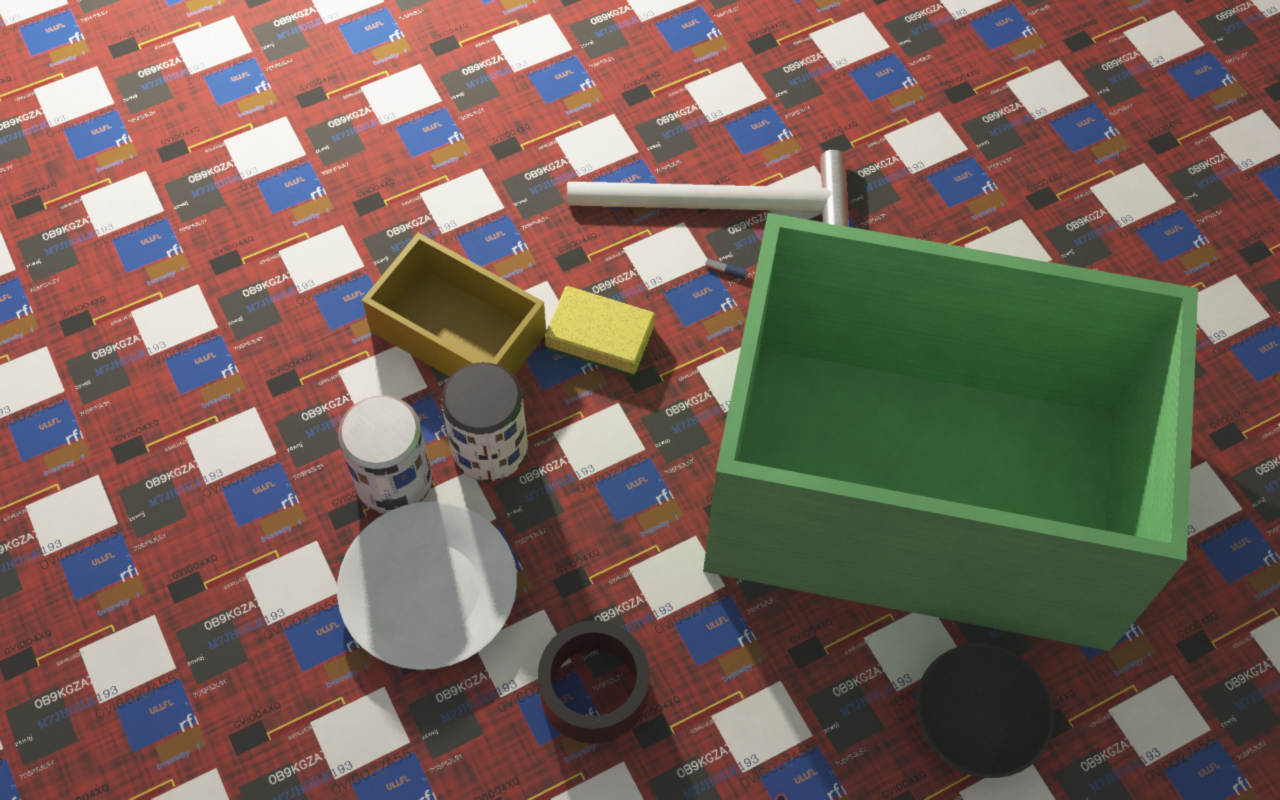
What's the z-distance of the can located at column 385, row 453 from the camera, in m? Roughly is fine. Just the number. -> 1.4
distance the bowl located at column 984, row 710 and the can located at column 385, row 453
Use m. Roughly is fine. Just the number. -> 0.6
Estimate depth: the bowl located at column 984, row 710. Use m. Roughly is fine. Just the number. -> 1.4
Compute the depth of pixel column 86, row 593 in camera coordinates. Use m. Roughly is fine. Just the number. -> 1.5
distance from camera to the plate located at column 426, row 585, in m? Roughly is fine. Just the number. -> 1.5
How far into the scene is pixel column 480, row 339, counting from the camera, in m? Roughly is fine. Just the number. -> 1.6
